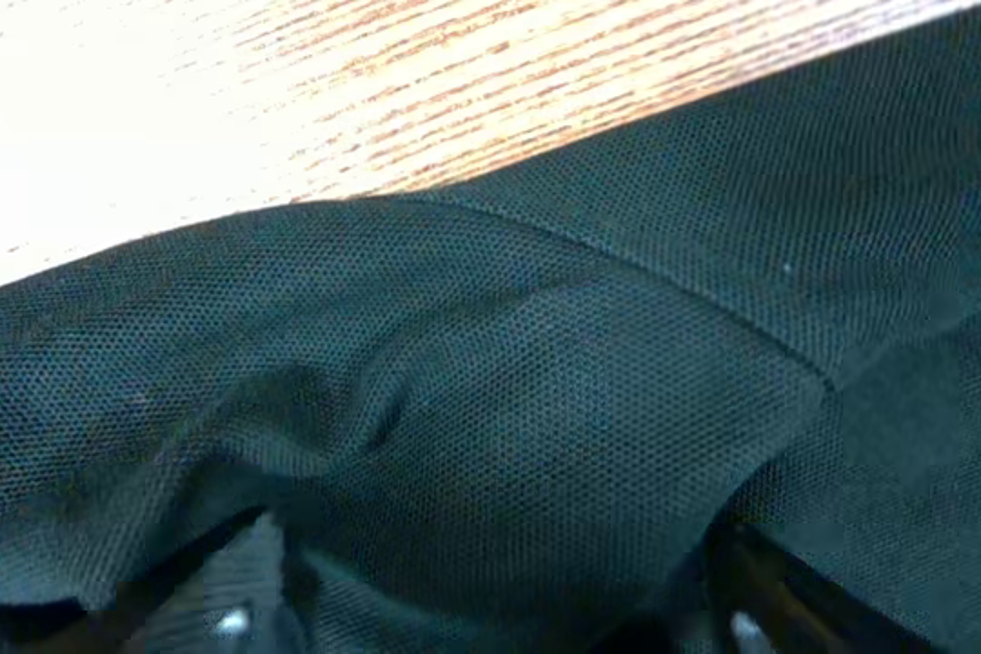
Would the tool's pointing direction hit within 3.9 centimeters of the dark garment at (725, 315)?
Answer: No.
